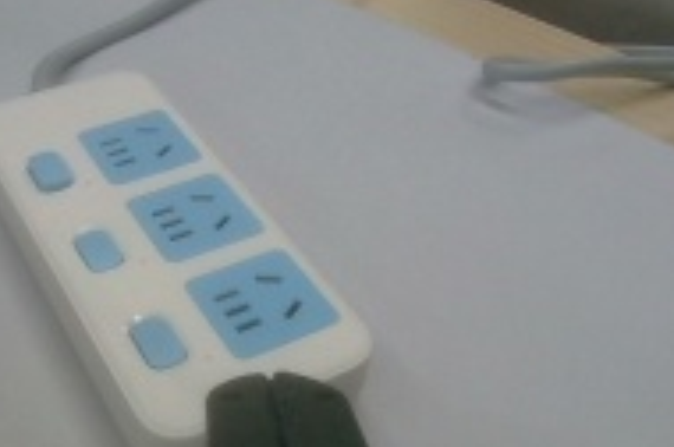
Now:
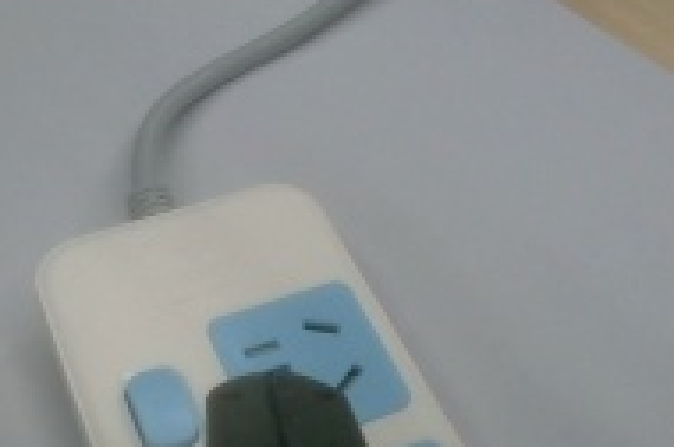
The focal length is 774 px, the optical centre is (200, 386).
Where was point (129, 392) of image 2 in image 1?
[30, 166]
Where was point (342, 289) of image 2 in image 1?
[162, 113]
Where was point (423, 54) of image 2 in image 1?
[232, 25]
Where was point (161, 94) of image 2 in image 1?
[53, 56]
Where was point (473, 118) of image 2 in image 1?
[265, 55]
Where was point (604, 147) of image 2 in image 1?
[352, 64]
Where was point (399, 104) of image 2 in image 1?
[215, 51]
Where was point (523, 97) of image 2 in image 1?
[298, 42]
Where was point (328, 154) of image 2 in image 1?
[167, 80]
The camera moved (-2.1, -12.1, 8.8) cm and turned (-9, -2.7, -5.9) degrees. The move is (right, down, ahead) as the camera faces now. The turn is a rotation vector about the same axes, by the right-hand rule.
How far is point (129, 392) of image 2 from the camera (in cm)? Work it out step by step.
Same point in image 1: (30, 166)
Lens distortion: small
Corrected for the turn = (30, 166) rotated by (9, 2.7, 5.9) degrees = (90, 14)
Parallax in y = 14 - 392 = -378 px
Pixels from centre = 14 - 386 = -372 px
Depth = (focal length * move down - pixels from centre * move ahead) / parallax = (774 * (-12.1) - (-372) * 8.8) / (-378) = (-9365.4 - (-3273.6)) / (-378) = -6091.8 / (-378) = 16.1 cm
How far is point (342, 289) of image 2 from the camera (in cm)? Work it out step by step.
Same point in image 1: (162, 113)
Lens distortion: small
Corrected for the turn = (162, 113) rotated by (9, 2.7, 5.9) degrees = (234, -33)
Parallax in y = -33 - 289 = -322 px
Pixels from centre = -33 - 386 = -419 px
Depth = (focal length * move down - pixels from centre * move ahead) / parallax = (774 * (-12.1) - (-419) * 8.8) / (-322) = (-9365.4 - (-3687.2)) / (-322) = -5678.2 / (-322) = 17.6 cm
